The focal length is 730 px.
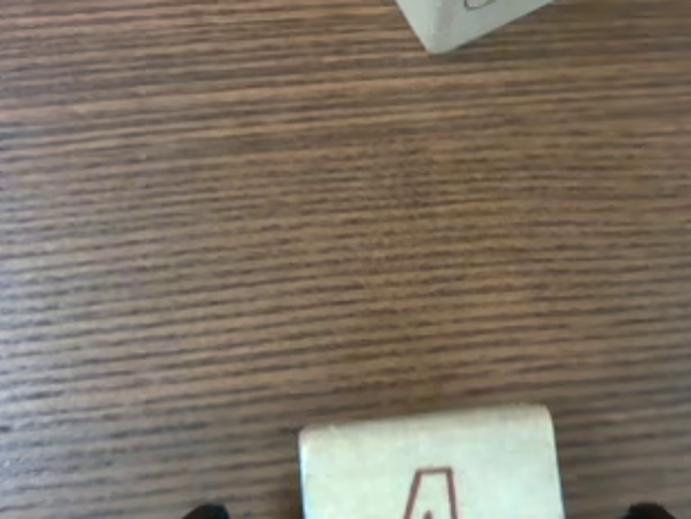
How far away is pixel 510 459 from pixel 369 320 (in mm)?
40

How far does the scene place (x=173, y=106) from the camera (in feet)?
0.414

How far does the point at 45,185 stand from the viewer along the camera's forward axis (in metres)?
0.124

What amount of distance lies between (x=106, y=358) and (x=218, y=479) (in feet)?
0.084

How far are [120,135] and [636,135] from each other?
0.287ft

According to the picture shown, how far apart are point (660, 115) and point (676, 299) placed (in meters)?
0.033

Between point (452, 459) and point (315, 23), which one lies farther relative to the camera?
point (315, 23)

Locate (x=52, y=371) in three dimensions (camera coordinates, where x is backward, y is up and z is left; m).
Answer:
(-0.118, -0.017, 0.045)

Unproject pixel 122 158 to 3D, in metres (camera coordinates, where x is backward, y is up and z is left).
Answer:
(-0.124, 0.016, 0.036)

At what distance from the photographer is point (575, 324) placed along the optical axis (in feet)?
0.383

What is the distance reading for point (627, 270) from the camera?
0.118 metres

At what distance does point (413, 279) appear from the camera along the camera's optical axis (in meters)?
0.119

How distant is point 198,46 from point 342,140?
29mm

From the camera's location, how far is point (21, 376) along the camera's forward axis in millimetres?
118

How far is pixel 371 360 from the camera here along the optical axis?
0.382 ft

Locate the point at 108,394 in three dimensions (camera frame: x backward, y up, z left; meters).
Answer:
(-0.117, -0.021, 0.036)

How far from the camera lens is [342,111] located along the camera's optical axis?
12.5 cm

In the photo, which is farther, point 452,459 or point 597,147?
point 597,147

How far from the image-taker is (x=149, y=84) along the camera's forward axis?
0.127 metres

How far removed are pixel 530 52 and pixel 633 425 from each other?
0.066m

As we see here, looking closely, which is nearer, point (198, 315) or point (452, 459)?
point (452, 459)
